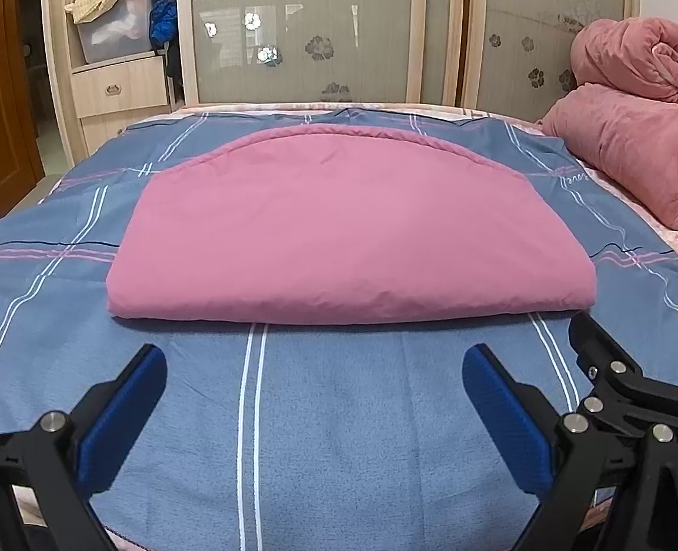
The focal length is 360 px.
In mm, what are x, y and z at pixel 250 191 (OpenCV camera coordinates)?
(-107, -101, 421)

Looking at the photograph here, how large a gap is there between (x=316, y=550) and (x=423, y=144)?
0.51m

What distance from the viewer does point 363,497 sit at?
237 millimetres

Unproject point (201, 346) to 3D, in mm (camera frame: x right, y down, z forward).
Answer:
(-131, 71, 328)

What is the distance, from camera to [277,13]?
3.034 ft

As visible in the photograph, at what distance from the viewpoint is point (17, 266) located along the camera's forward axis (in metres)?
0.37

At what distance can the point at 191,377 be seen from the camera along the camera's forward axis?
30.1 cm

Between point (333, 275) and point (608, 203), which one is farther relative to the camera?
point (608, 203)

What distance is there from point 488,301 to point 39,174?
8.329ft

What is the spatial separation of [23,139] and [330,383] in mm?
2388

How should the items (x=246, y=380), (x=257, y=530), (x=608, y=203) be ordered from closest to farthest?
1. (x=257, y=530)
2. (x=246, y=380)
3. (x=608, y=203)

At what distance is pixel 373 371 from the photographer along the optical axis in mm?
327

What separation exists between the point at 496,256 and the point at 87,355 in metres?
0.43

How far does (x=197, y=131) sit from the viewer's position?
80.8cm

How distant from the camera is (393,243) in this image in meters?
0.36

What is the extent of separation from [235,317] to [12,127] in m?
2.23

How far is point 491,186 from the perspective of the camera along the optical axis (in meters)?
0.45

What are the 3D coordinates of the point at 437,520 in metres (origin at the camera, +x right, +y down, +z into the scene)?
(0.077, 0.186, 0.223)

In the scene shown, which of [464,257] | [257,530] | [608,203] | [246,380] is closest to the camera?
[257,530]

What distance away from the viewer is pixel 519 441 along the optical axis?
8.0 cm

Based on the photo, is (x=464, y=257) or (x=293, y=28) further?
(x=293, y=28)

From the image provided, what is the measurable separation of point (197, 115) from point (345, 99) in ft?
1.67

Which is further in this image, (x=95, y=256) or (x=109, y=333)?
(x=95, y=256)
